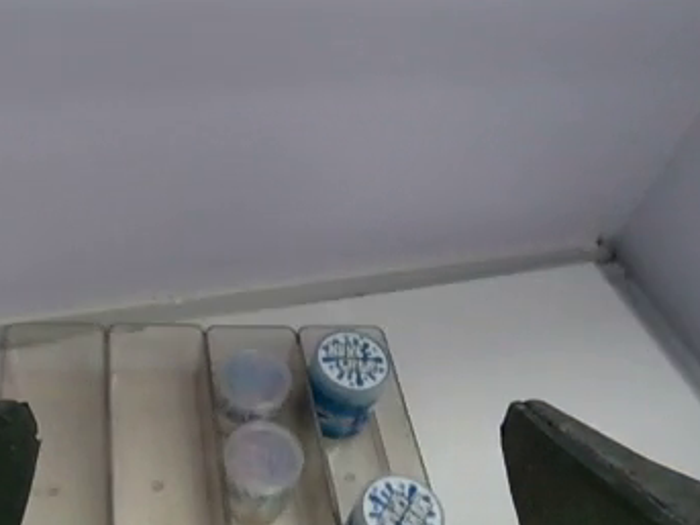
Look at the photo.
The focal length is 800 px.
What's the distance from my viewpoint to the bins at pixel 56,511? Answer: Approximately 56.1 cm.
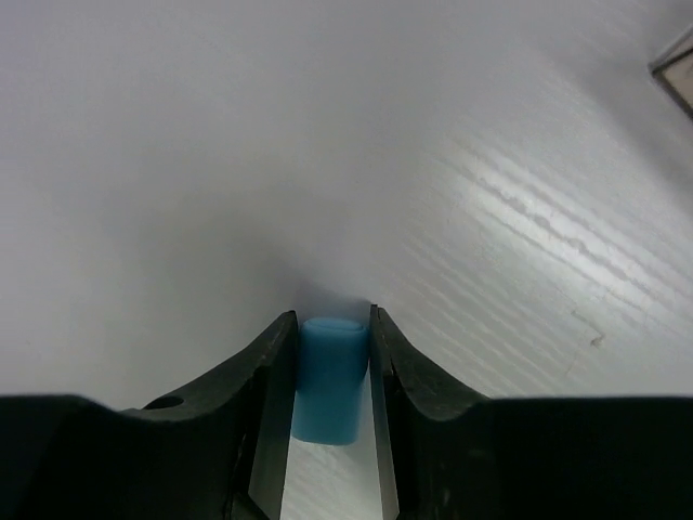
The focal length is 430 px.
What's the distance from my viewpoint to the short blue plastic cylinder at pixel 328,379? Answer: Approximately 13.2 cm.
